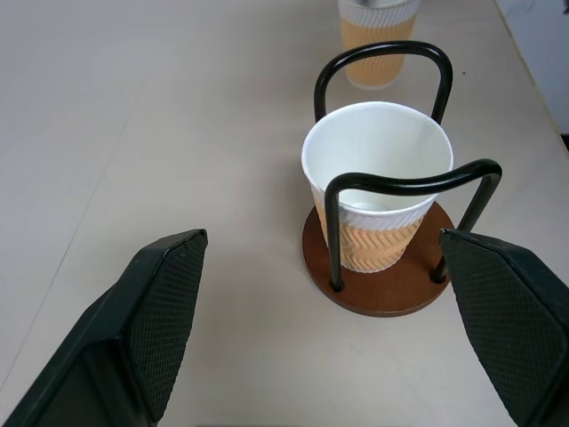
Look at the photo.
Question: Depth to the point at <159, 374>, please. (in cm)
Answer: 7.1

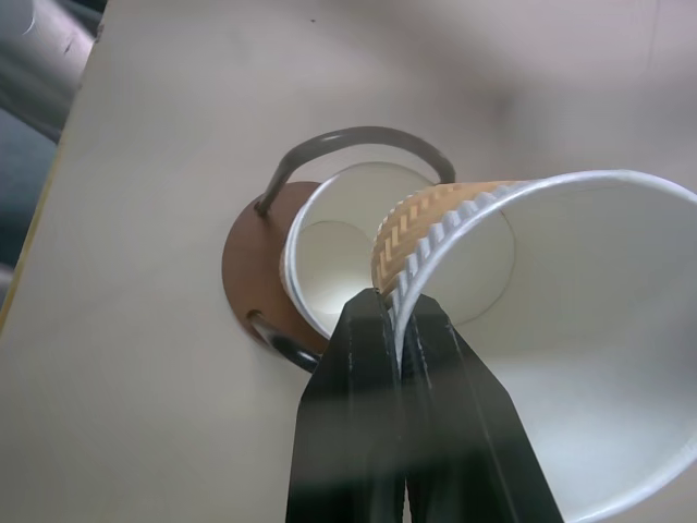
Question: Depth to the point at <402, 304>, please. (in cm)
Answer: 7.5

